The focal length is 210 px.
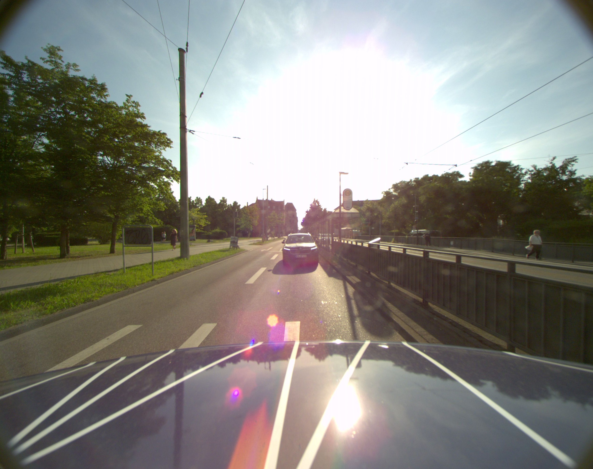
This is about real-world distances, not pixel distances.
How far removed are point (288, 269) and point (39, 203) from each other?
1186cm

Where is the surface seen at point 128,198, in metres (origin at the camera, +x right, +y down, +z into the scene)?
(-10.42, -2.34, 12.84)

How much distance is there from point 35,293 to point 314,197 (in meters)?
26.5

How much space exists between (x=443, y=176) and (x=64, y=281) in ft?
130

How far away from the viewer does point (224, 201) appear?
68410 mm

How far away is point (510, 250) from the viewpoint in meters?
13.7

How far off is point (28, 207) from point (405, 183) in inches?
1930

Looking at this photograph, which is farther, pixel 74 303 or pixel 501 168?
pixel 501 168

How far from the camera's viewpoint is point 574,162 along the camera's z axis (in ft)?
97.6

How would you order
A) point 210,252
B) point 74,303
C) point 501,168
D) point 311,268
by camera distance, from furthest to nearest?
point 501,168 → point 210,252 → point 311,268 → point 74,303

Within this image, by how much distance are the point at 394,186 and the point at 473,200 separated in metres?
18.9

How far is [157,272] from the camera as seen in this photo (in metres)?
8.29

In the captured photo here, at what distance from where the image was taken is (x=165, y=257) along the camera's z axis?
12936 millimetres

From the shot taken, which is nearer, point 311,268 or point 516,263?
point 311,268

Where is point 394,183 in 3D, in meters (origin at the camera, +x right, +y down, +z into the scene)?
(21.63, -12.02, 46.69)

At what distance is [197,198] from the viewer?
198 ft

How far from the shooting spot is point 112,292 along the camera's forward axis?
18.9 ft

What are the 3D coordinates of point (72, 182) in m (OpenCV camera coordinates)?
(-11.31, -2.73, 10.45)

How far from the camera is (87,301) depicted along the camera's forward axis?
192 inches

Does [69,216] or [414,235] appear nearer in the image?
[69,216]

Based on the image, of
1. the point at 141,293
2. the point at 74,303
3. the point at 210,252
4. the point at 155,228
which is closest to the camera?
the point at 74,303

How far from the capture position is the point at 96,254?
46.4ft

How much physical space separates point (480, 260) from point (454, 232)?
2398cm
